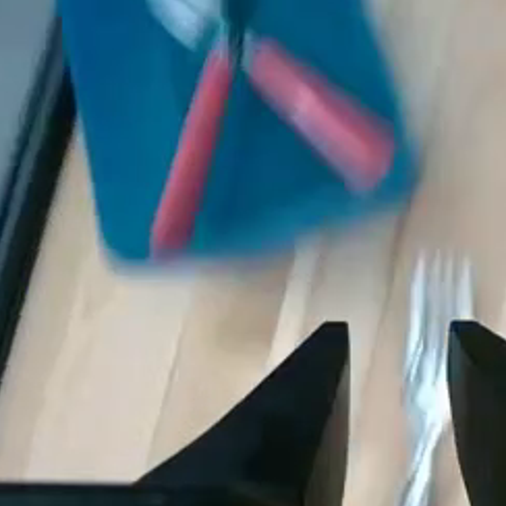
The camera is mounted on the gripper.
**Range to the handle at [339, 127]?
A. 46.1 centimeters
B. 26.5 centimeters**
B

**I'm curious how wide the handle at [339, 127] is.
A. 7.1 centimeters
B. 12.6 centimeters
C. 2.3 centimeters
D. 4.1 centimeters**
C

